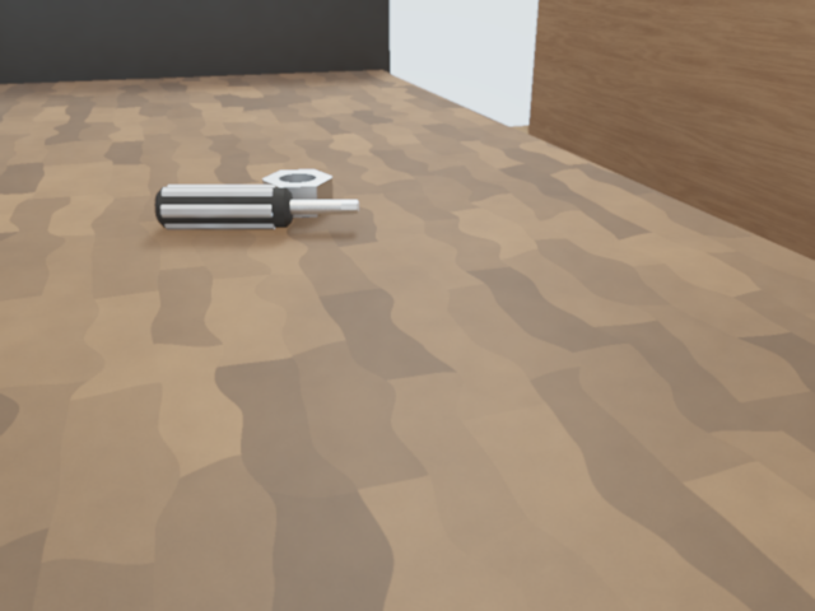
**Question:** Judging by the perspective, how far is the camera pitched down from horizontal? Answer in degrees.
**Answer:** 25

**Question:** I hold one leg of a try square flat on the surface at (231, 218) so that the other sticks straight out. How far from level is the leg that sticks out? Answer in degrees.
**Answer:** 21

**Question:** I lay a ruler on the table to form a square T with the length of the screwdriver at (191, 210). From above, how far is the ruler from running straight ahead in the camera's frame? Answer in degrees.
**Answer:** 1

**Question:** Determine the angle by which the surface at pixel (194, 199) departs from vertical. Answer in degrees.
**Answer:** 36

